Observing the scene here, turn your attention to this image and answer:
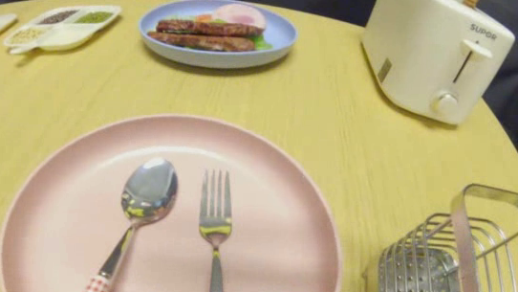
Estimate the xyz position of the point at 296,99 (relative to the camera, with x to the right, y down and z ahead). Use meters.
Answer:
(0.038, -0.053, 0.306)

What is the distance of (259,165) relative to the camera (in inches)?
8.14

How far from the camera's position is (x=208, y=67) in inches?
12.66

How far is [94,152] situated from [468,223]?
0.216m

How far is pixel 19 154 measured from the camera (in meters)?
0.190

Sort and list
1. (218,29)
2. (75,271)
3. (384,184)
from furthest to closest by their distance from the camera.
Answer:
(218,29) > (384,184) > (75,271)

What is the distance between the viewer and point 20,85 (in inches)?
9.96

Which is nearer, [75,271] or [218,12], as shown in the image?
[75,271]

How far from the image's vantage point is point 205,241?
168 mm

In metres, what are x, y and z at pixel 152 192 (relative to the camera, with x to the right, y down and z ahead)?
(-0.064, 0.031, 0.176)

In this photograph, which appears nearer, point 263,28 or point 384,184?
point 384,184

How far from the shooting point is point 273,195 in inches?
7.77

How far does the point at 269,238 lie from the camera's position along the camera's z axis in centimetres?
17.5

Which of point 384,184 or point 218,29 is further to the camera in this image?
point 218,29

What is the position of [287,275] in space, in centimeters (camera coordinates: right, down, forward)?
(1.8, 8.2, 15.9)

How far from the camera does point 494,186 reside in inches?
10.77

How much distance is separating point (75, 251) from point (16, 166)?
0.340 feet

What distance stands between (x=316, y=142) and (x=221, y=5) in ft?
0.985

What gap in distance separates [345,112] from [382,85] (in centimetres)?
8.0

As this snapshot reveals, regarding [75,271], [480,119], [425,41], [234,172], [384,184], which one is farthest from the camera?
[480,119]

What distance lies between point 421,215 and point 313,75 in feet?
0.706

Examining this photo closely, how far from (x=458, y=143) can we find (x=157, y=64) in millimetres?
361

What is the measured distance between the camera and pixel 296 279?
15.6cm
